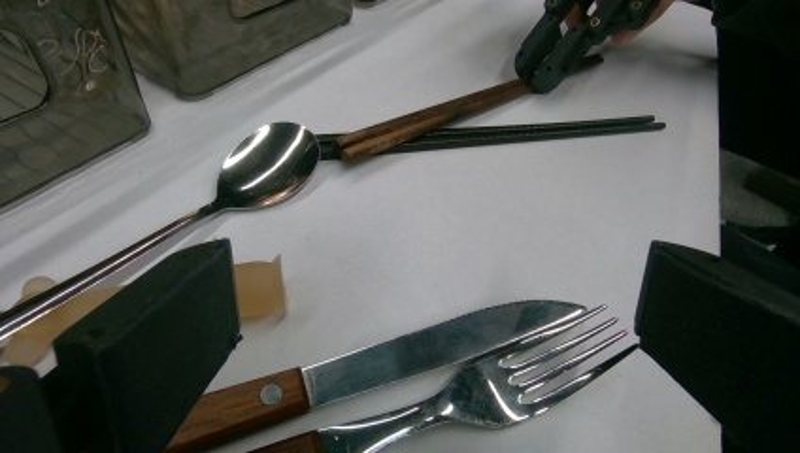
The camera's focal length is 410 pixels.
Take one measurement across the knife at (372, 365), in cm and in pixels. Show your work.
True span ≈ 1.3 cm
Edge pixels: (366, 347), (379, 385)
Apparent span = √((379 - 366)² + (385 - 347)²) = 40 px
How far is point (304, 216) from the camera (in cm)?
17.4
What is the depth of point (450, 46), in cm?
30.0
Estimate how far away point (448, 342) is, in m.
0.140
